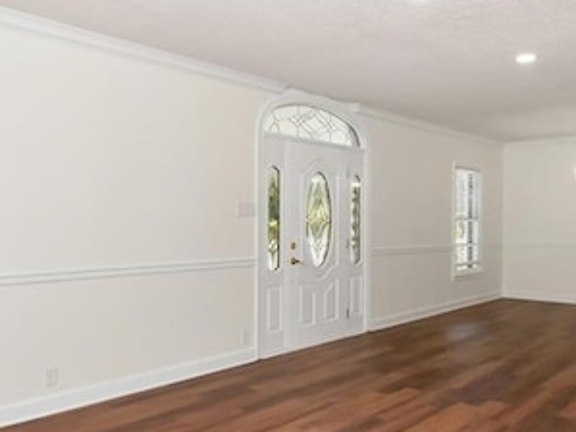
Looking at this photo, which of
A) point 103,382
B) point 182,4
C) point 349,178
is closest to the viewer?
point 182,4

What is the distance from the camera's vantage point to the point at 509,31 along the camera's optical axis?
3.91 meters

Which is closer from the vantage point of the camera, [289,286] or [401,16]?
[401,16]

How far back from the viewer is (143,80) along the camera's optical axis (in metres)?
4.59

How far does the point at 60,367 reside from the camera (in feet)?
13.5

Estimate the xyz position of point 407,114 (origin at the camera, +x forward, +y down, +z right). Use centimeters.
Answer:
(710, -122, 146)

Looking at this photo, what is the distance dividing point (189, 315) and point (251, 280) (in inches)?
28.9

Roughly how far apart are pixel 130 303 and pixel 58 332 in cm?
57

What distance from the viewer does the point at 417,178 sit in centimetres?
755

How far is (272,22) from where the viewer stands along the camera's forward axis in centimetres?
385

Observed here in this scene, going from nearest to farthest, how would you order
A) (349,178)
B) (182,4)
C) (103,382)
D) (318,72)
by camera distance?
(182,4), (103,382), (318,72), (349,178)

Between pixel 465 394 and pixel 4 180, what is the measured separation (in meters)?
3.52

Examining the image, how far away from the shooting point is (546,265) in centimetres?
909

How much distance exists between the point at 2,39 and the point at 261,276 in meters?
2.82

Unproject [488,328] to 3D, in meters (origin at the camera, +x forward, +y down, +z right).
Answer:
(6.85, 1.35, 2.40)

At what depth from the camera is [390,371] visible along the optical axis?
5.03m

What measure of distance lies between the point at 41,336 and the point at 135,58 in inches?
82.8

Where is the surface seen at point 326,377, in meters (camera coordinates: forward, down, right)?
(4.89, 1.35, 0.33)

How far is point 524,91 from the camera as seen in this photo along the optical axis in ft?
18.8

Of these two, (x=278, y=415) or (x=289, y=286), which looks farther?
(x=289, y=286)

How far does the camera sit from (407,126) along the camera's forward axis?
7363 mm

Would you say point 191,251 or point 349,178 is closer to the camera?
point 191,251

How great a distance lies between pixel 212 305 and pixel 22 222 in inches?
69.5
